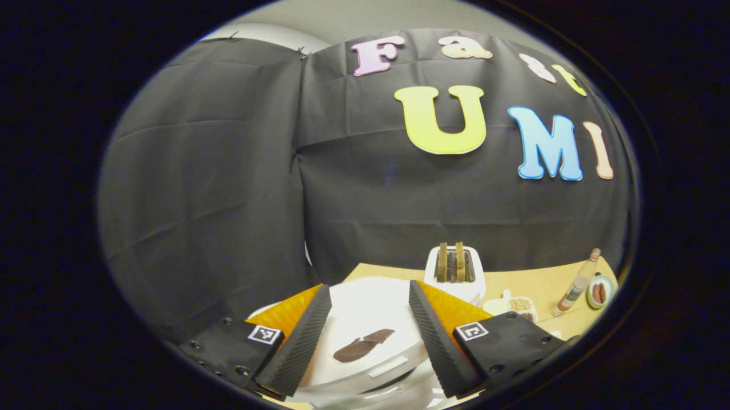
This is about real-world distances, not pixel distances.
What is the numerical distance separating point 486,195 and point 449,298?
58.5 centimetres

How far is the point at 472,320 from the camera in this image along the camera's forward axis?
2.82 inches

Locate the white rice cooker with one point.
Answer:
(365,319)

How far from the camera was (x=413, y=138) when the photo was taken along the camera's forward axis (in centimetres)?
60.5

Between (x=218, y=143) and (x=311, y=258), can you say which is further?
(x=311, y=258)

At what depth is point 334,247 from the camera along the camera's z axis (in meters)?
0.85

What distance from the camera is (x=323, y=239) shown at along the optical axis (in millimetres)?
871

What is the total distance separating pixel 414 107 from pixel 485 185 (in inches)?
16.28

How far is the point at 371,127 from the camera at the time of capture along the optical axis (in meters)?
0.66

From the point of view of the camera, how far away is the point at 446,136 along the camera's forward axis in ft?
1.82

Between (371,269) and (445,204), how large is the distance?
42.0cm

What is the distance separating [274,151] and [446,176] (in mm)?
712

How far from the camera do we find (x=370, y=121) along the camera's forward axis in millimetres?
650

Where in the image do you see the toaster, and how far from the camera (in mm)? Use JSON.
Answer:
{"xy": [451, 264], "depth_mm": 378}

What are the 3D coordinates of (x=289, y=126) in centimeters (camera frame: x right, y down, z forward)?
(-36.7, -43.8, 73.6)

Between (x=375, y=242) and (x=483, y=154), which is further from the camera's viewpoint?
(x=375, y=242)

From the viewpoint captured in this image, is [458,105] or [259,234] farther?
[259,234]

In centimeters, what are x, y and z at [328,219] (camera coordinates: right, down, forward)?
(-17.7, 6.4, 83.0)

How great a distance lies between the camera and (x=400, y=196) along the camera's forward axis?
0.67 m

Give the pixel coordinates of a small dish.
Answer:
[597,291]
